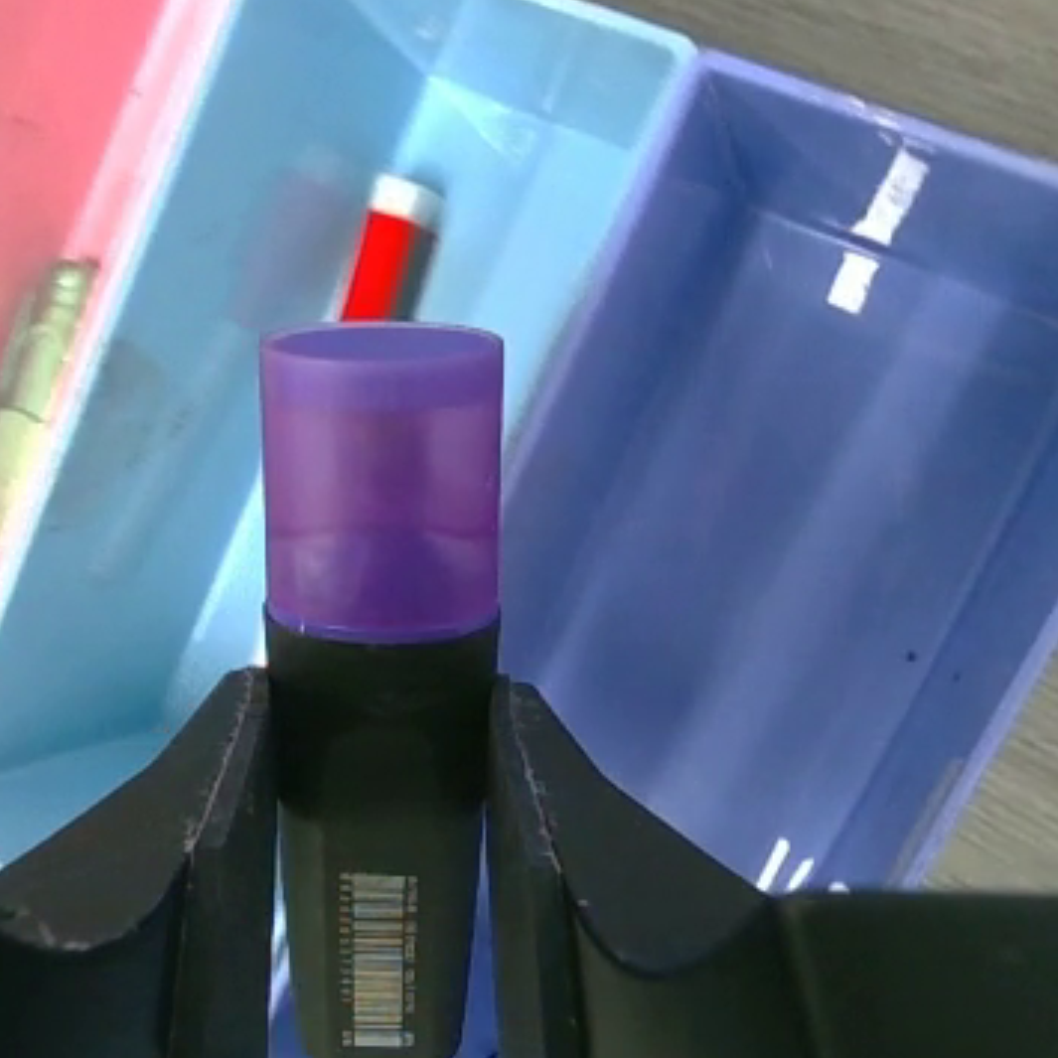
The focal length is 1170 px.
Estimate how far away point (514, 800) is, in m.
0.102
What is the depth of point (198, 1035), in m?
0.073
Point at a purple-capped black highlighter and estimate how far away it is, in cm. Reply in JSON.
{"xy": [379, 409], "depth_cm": 11.6}
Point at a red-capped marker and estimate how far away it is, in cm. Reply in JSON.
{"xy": [397, 230], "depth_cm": 22.9}
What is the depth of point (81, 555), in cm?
21.4
